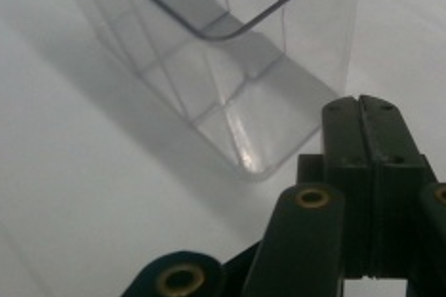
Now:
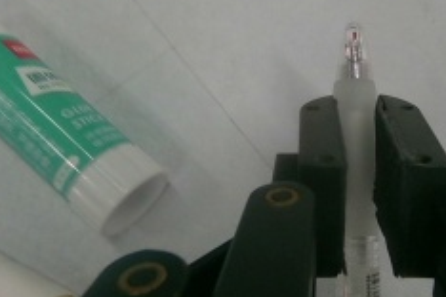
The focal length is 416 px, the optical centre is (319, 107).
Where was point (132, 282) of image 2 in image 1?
on the gripper
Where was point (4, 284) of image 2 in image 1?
out of view
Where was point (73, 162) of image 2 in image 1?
out of view
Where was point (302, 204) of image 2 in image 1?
on the gripper
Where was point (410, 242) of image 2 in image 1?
on the gripper
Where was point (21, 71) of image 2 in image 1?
out of view
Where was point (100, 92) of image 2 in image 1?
out of view
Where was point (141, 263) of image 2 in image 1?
on the gripper
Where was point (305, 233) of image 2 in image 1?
on the gripper
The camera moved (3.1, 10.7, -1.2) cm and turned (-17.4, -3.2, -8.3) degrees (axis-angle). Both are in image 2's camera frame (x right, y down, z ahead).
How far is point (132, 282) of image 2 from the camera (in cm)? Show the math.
In image 1: it moves with the camera, so can't triangulate
Depth: about 5.4 cm
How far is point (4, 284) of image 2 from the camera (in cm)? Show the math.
In image 1: out of view, so can't triangulate
Depth: about 12.2 cm
